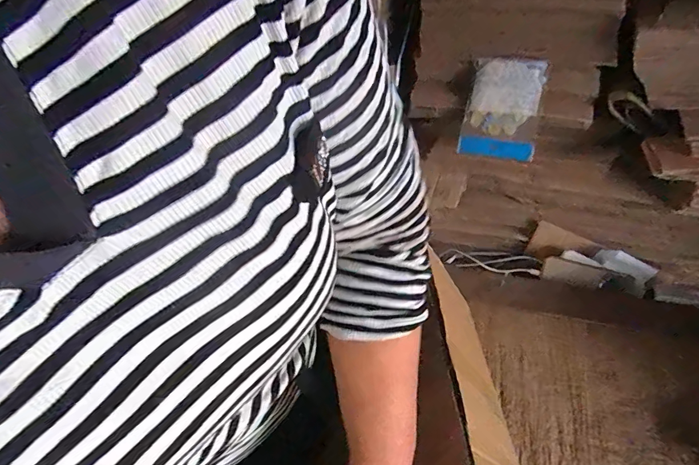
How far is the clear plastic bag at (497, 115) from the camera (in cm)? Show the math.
Edge pixels: (512, 58), (493, 157)
Real size ≈ 19.6 cm
Size in pixels = √((512 - 493)² + (157 - 58)²) = 101 px
Focal length ≈ 420 px
Distance = focal length × real size / size in pixels = 420 × 19.6 / 101 = 81.5 cm
